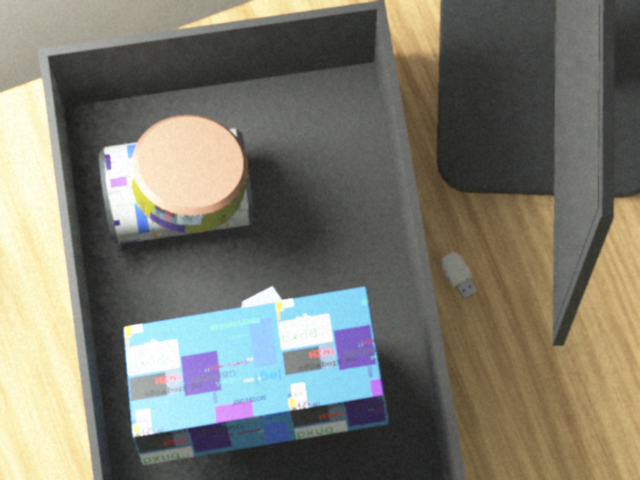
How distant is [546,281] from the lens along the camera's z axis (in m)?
1.932

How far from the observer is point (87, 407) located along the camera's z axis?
178.3 cm

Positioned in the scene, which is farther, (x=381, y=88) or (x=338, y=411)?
(x=381, y=88)

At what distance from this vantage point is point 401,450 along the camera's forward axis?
1.893 metres

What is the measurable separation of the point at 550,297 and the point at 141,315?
31.4cm

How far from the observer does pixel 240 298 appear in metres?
1.926

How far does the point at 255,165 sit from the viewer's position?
1.955 meters

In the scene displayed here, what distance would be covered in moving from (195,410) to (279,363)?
6.9 centimetres

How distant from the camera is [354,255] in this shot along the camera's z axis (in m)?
1.935

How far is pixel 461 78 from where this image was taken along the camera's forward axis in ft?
6.453

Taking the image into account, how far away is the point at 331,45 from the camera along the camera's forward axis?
1926 mm

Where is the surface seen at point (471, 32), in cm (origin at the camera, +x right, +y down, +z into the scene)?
(11.9, -16.4, 197.7)

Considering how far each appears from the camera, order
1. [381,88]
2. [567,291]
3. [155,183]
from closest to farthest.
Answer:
[567,291] < [155,183] < [381,88]

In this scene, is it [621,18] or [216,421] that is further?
[621,18]

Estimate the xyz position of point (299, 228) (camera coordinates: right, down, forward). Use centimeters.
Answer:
(-1.6, -0.9, 194.1)

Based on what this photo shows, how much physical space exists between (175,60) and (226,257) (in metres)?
0.157

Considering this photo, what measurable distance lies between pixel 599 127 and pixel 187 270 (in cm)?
52.0
